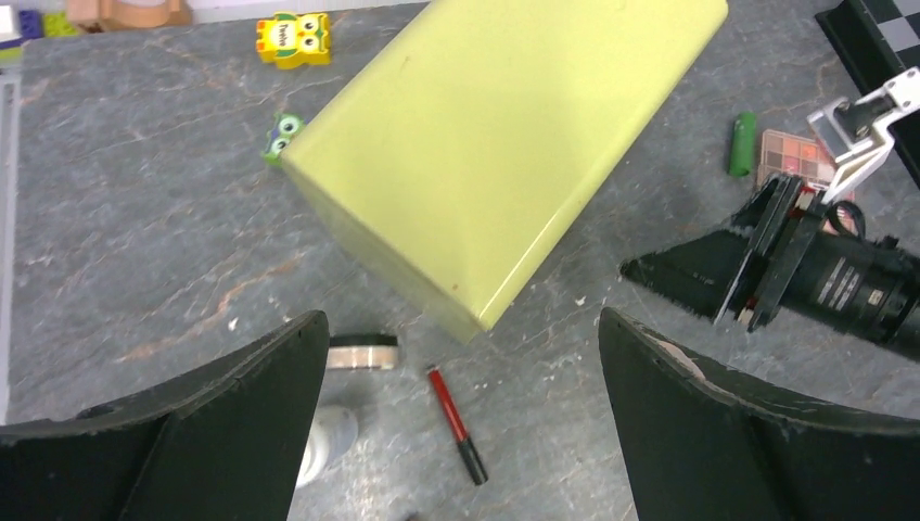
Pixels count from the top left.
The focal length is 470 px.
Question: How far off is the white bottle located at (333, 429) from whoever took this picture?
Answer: 12.5 inches.

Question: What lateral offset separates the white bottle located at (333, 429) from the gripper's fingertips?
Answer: Left: 3.5 inches.

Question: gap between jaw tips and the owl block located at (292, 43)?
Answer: 16.9 inches.

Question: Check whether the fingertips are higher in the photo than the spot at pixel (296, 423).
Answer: Yes.

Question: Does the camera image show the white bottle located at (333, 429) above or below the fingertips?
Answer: Below.

